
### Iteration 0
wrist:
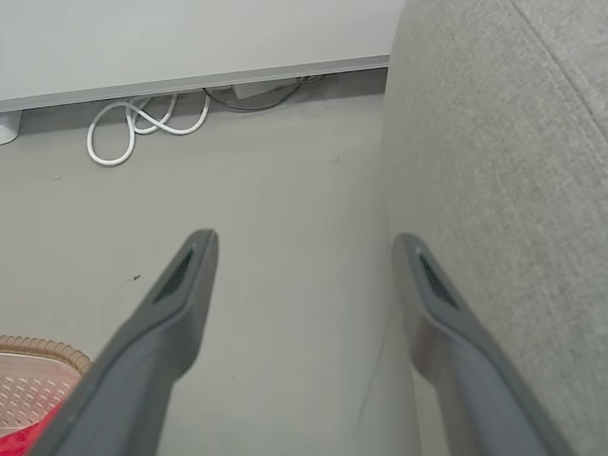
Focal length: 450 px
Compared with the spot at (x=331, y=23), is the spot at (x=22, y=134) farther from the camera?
yes
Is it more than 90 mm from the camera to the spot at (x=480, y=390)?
no

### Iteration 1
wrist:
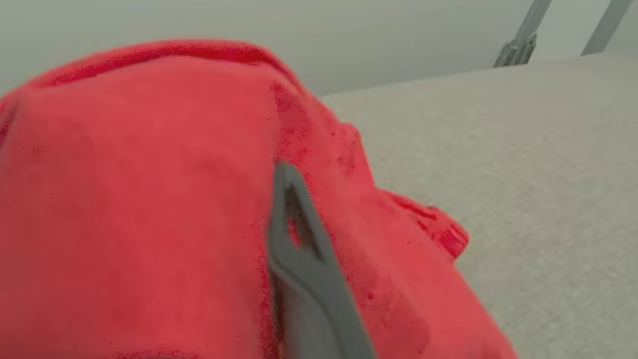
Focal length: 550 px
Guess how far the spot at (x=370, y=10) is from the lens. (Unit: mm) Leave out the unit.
774

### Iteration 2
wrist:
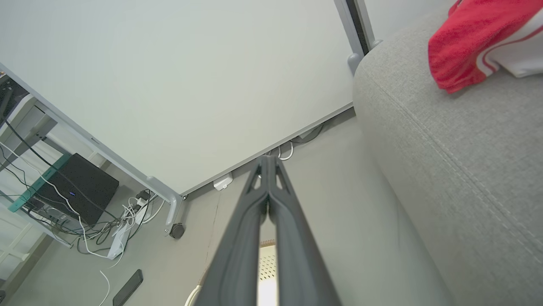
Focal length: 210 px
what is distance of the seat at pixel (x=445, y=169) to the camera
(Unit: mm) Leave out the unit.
198
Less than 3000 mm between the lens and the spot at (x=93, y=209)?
yes
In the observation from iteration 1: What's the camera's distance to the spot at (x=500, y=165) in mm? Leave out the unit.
352
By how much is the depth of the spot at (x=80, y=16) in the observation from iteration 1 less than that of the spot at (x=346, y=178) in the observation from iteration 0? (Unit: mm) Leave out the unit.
96
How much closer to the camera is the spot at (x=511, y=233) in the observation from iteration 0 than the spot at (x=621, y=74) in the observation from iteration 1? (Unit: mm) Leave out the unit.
405
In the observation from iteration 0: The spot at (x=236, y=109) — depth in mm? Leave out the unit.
723
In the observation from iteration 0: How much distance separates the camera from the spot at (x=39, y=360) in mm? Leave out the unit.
310
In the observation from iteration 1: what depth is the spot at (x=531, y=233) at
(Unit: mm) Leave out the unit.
301
